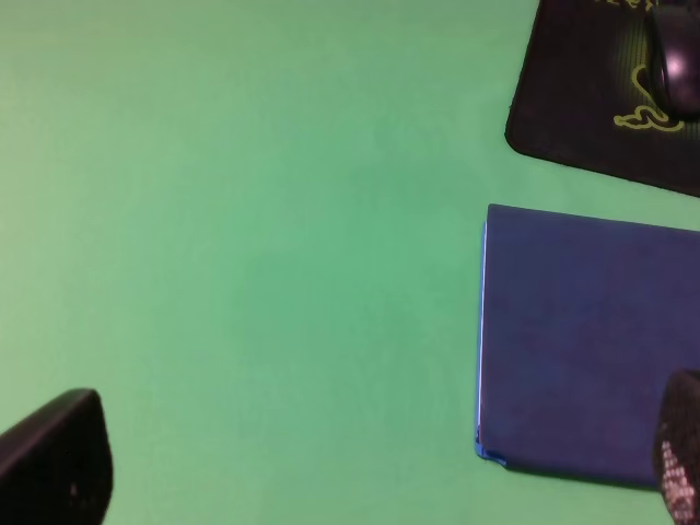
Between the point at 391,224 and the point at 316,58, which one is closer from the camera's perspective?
the point at 391,224

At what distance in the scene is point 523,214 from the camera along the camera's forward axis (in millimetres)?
417

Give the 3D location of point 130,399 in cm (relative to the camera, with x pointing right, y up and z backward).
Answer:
(-11.8, -7.7, -36.3)

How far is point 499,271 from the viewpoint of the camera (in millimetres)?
400

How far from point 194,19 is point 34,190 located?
0.190 meters

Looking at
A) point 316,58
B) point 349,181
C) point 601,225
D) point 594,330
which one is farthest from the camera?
point 316,58

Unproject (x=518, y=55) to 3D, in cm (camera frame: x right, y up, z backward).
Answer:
(13.1, 15.7, -51.5)

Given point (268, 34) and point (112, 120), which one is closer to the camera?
point (112, 120)

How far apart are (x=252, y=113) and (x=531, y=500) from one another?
31.0cm

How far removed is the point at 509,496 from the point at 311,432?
0.352 feet

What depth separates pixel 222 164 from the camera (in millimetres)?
451

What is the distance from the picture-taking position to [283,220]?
1.406 feet

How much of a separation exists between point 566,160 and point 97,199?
315mm

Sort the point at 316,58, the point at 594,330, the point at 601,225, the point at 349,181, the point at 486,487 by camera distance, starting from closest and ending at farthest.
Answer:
the point at 486,487
the point at 594,330
the point at 601,225
the point at 349,181
the point at 316,58

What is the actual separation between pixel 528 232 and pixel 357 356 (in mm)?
133

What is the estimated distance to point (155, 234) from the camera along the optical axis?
42.0 cm

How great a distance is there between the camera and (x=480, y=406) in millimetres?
361

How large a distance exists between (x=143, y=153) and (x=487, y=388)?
0.896 ft

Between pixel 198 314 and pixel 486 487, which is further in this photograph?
pixel 198 314

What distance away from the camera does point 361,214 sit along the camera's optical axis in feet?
1.418

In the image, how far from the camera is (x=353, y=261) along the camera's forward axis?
413 millimetres

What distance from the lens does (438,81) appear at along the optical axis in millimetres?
498

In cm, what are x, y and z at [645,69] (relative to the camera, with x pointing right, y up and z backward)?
(22.5, 14.4, -50.9)
